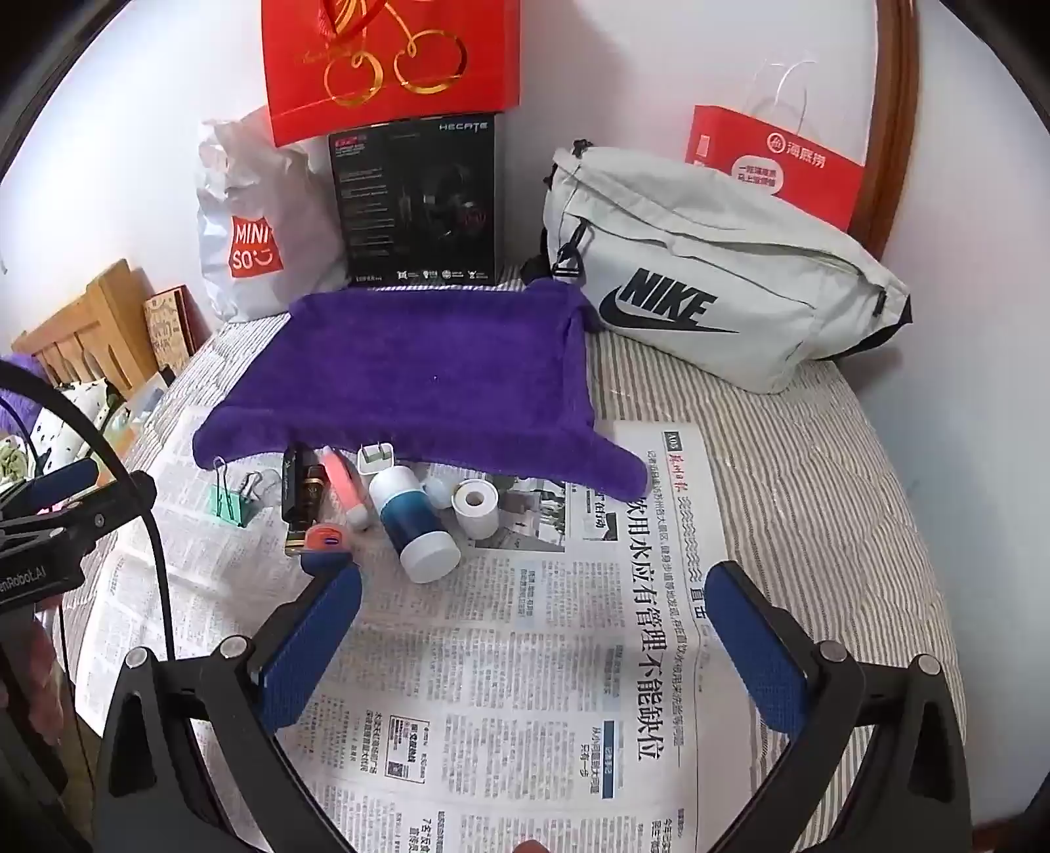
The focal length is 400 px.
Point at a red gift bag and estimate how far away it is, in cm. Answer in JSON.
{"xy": [785, 164], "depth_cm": 32.5}
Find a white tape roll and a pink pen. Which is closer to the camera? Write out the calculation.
White tape roll: at (476, 502), depth ≈ 26.2 cm
Pink pen: at (333, 463), depth ≈ 29.0 cm
Depths: 26.2 < 29.0
Closer to the camera: white tape roll
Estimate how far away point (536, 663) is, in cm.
20.5
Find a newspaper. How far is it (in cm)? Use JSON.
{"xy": [556, 694], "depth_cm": 19.5}
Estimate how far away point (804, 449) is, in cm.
32.8
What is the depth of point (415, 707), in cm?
18.5
